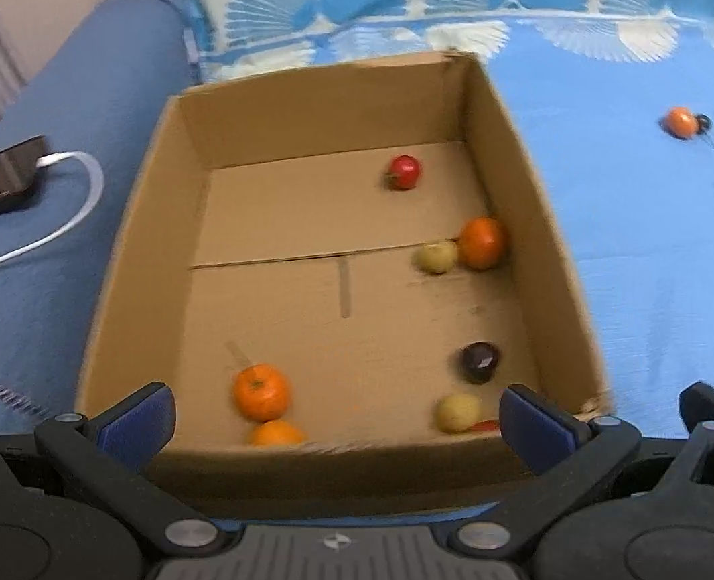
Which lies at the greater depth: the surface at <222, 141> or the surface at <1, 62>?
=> the surface at <1, 62>
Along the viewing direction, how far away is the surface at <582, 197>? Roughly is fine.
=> 453 mm
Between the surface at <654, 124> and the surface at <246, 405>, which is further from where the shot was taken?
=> the surface at <654, 124>
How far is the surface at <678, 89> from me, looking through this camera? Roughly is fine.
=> 531 mm
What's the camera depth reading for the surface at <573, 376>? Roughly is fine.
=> 258 mm
